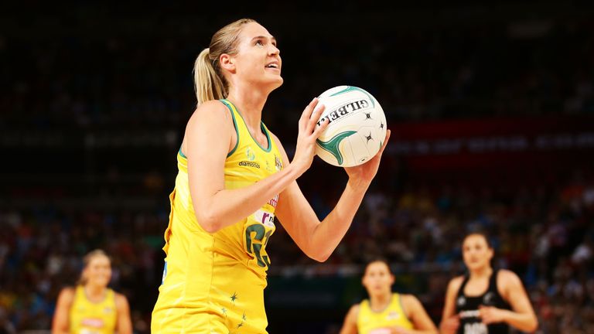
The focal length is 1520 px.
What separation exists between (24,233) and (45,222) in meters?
2.06

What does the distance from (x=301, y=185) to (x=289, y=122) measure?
6.09 feet

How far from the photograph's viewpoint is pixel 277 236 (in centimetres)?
3002

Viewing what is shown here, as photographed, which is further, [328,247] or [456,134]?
[456,134]

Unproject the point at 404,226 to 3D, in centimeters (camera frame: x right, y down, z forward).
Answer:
(211, 118, 2989)

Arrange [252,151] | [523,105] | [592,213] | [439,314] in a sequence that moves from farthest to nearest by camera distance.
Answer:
[523,105]
[592,213]
[439,314]
[252,151]

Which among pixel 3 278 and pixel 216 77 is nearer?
pixel 216 77

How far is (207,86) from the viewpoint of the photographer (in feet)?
20.7

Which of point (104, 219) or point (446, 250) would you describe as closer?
point (446, 250)

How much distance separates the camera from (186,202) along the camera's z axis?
225 inches

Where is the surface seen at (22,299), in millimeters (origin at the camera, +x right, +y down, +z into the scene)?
(-4712, 2280, 26141)

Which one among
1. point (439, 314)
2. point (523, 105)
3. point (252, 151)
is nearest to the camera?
point (252, 151)

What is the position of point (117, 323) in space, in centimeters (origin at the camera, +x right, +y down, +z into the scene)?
(-179, 157, 1520)

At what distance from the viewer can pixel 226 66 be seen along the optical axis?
6.08 meters

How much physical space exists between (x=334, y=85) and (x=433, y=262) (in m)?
13.2

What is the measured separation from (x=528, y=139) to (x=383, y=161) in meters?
4.12

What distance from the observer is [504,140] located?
106ft

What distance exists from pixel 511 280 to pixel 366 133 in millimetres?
7255

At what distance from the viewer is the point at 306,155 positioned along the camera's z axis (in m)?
5.43

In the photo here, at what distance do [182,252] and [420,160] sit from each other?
2885 cm

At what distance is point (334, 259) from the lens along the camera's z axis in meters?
28.2

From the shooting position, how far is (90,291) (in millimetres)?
15258

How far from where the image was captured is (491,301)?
13141 mm
